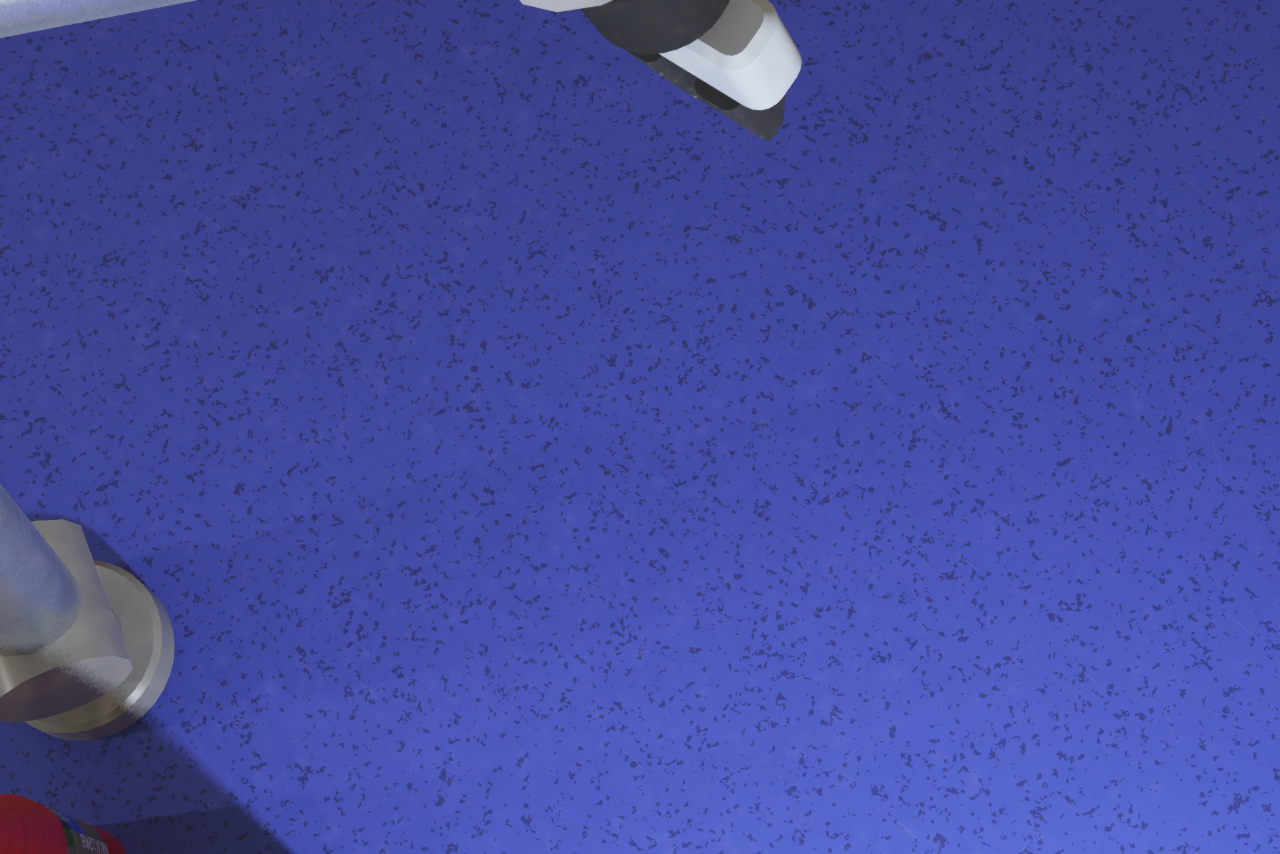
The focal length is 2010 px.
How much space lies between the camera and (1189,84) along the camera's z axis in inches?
54.30

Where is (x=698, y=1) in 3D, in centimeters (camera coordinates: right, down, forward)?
(2.4, -17.5, 82.6)

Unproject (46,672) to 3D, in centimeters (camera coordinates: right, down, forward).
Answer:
(-34.2, 14.2, 116.2)

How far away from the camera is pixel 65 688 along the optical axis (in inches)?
47.22

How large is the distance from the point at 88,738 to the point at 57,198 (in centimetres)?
38.8

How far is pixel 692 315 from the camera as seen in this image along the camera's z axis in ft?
4.43

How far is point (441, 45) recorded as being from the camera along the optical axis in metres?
1.43

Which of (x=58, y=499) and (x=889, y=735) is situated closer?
(x=889, y=735)

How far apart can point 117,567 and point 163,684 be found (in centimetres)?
8.0

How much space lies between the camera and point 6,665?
116.6 centimetres

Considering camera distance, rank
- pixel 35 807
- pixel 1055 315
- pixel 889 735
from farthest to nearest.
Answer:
pixel 1055 315 → pixel 889 735 → pixel 35 807

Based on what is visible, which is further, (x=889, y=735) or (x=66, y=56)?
(x=66, y=56)

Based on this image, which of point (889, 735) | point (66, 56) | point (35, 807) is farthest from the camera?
point (66, 56)

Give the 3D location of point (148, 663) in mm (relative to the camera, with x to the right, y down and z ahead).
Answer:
(-308, 148, 1264)

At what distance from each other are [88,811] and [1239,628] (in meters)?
0.73

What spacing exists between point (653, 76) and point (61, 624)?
0.56 m

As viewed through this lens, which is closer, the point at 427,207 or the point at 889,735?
the point at 889,735

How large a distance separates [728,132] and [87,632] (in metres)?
0.55

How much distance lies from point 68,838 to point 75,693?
97mm

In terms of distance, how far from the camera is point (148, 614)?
1274 mm

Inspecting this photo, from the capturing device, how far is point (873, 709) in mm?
1256

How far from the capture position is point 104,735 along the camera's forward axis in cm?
127.8

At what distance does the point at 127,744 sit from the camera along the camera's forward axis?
50.54 inches
